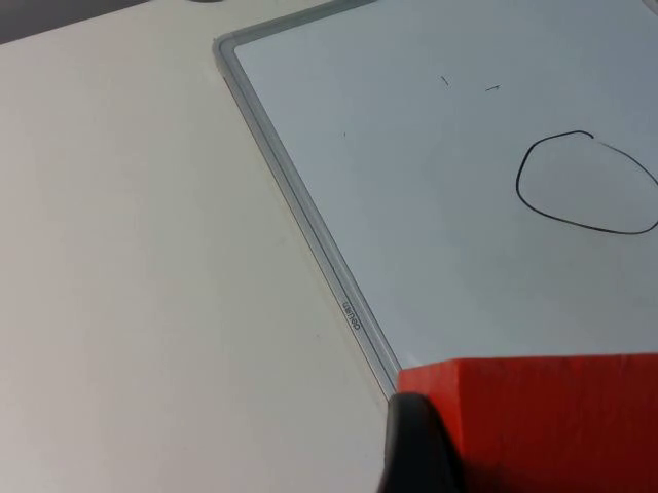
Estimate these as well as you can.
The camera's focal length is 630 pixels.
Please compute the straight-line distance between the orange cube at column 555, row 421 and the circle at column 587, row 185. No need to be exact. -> The 3D distance between the orange cube at column 555, row 421 and the circle at column 587, row 185 comes to 413 millimetres.
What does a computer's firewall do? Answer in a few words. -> Blocks unwanted network traffic
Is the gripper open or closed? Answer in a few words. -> Can't tell from this view
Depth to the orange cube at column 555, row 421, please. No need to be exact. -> The image puts the orange cube at column 555, row 421 at a depth of 100 millimetres.
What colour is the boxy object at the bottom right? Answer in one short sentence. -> It is red.
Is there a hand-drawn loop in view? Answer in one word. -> Yes
